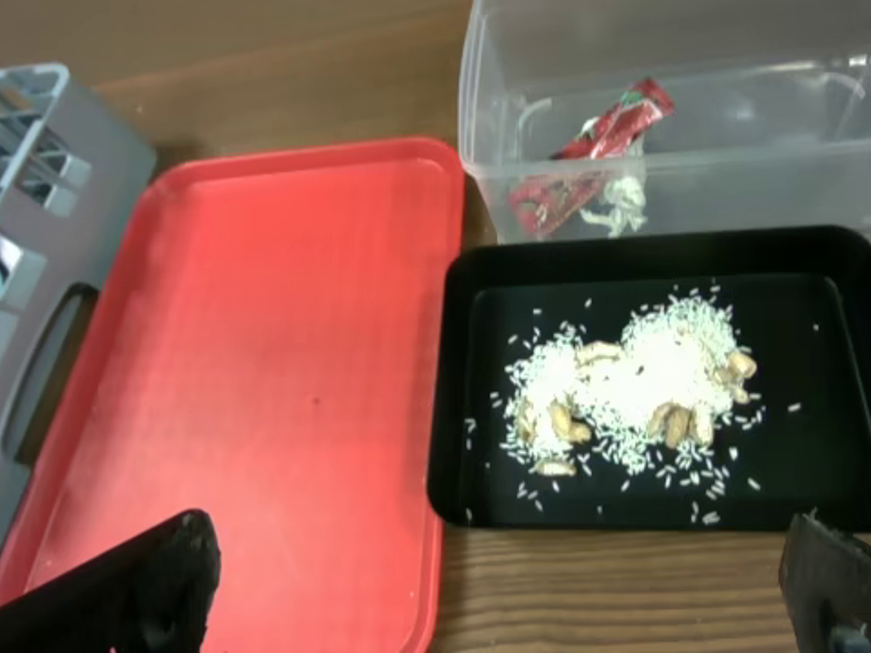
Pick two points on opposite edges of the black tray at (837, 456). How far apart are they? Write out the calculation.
True size ≈ 18.3 cm
Opposite edges: (686, 529), (690, 237)
Size in the image = √((690 − 686)² + (529 − 237)²) = 292 px
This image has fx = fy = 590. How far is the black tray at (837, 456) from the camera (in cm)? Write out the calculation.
Depth = focal length × true size ÷ size in the image = 590 × 18.3 ÷ 292 = 37.0 cm
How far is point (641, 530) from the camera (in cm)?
34.3
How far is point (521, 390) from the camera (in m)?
0.391
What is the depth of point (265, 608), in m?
0.356
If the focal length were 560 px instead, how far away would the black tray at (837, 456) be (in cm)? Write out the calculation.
Depth = focal length × true size ÷ size in the image = 560 × 18.3 ÷ 292 = 35.1 cm
